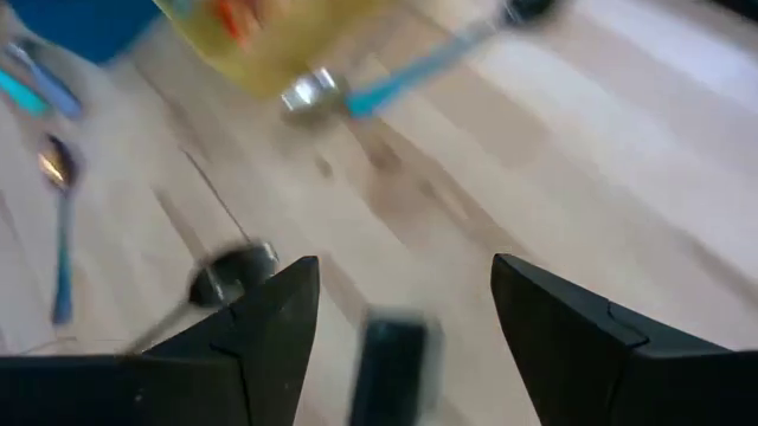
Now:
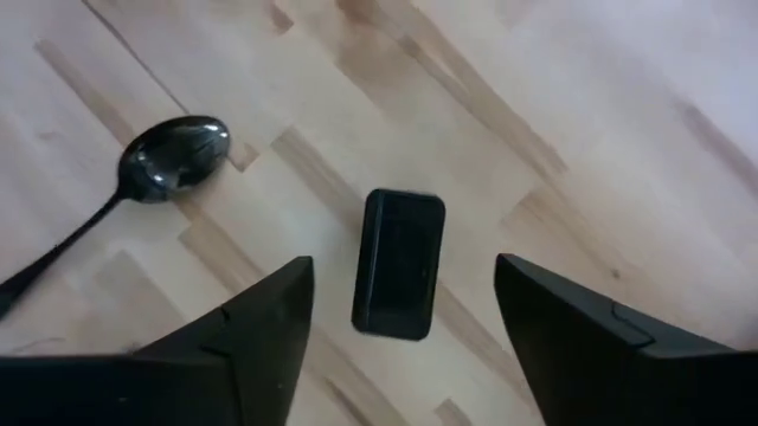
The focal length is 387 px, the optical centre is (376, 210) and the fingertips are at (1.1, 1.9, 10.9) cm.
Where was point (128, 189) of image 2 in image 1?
[194, 298]
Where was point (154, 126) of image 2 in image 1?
[224, 255]
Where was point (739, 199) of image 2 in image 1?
out of view
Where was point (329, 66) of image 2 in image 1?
[362, 209]
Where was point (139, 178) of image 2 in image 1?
[204, 289]
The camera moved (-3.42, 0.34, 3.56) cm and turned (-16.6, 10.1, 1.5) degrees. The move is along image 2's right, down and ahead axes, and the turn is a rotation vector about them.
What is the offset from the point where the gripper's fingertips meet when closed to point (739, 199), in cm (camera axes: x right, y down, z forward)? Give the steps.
In image 1: out of view, so can't triangulate
Depth ~ 21.6 cm
Right of the camera ~ 20.6 cm
Down from the camera ~ -0.6 cm
Offset = (right, down, depth) - fingertips = (20.6, -0.6, 21.6) - (1.1, 1.9, 10.9) = (19.5, -2.5, 10.7) cm
Would the fingertips close on that exact spot? no
